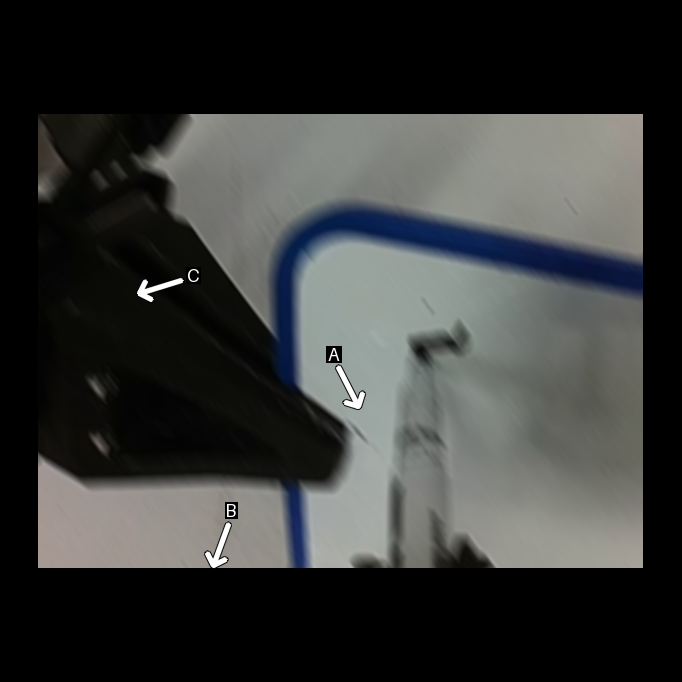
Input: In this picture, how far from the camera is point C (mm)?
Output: About 153 millimeters
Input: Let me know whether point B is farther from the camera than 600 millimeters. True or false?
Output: False
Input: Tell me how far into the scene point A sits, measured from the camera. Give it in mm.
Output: About 160 millimeters
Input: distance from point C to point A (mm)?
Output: About 61 millimeters
